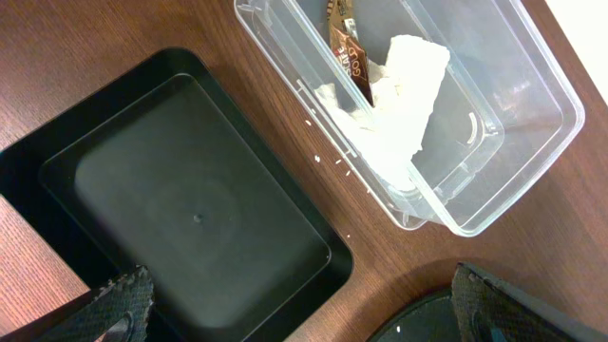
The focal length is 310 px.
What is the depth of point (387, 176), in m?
0.34
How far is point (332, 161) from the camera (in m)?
0.34
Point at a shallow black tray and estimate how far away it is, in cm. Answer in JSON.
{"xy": [146, 181], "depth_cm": 29.7}
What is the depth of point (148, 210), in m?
0.30
